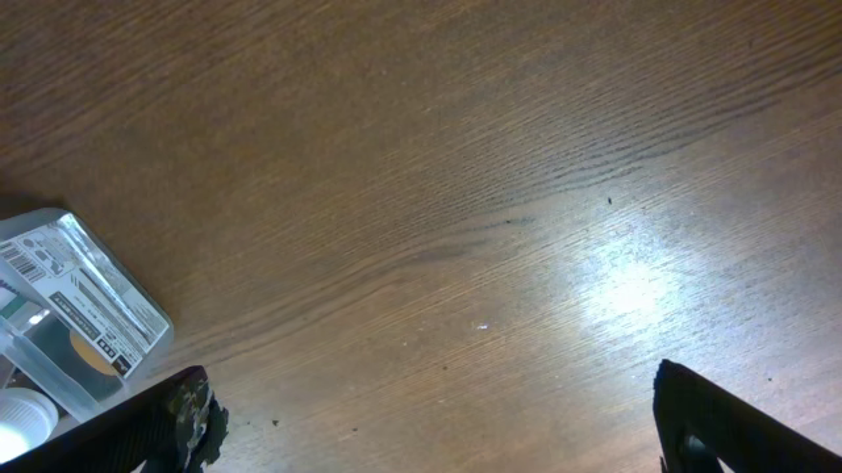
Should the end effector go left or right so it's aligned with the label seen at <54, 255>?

Left, I think.

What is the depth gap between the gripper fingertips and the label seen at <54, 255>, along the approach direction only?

130 millimetres or so.

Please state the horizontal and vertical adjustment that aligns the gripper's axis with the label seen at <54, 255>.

It's 197 millimetres left and 34 millimetres down in the gripper's frame.

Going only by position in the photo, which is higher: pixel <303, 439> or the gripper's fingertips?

In the photo, the gripper's fingertips appear higher than pixel <303, 439>.

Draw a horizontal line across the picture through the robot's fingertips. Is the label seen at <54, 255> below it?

No.

